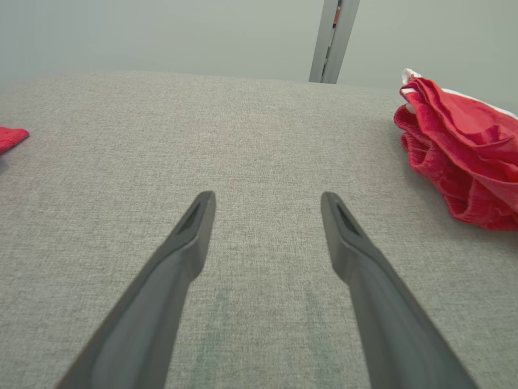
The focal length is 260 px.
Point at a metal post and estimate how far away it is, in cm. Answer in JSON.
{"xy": [333, 37], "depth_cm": 61.4}
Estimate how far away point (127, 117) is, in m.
0.256
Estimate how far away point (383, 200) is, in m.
0.200
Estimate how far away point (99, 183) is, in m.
0.191
